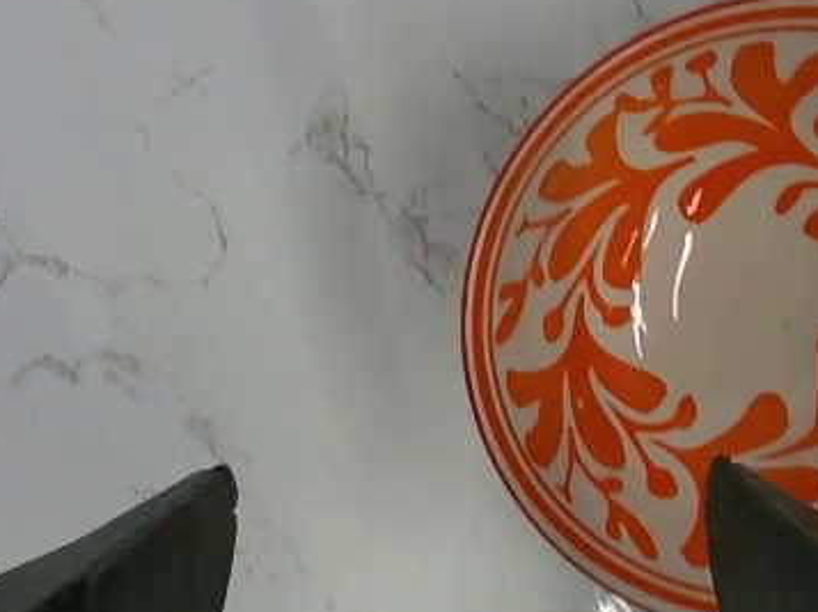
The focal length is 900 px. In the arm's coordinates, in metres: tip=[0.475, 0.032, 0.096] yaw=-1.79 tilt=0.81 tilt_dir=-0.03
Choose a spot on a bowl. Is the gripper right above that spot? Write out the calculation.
Bowl: pixel (809, 239)
Spot straight below the gripper: (493, 463)
Error right in the image ≈ 0.063 m
Error up in the image ≈ 0.044 m
Image right, in the arm's axes = (cos(yaw), sin(yaw)) = (cos(-1.79), sin(-1.79)) = (-0.217, -0.976)
Image up, in the arm's axes = (-sin(yaw), cos(yaw)) = (0.976, -0.217)
Move = error right * image right + error up * image up = 0.063 * (-0.217, -0.976) + 0.044 * (0.976, -0.217) = (0.029, -0.071) m
New position = tip + move = (0.475, 0.032) + (0.029, -0.071) = (0.504, -0.039) m
Distance to move = sqrt(0.029^2 + (-0.071)^2) = 0.077 m
Lined up (within 0.02 m)? 0.077 >= 0.02, so no
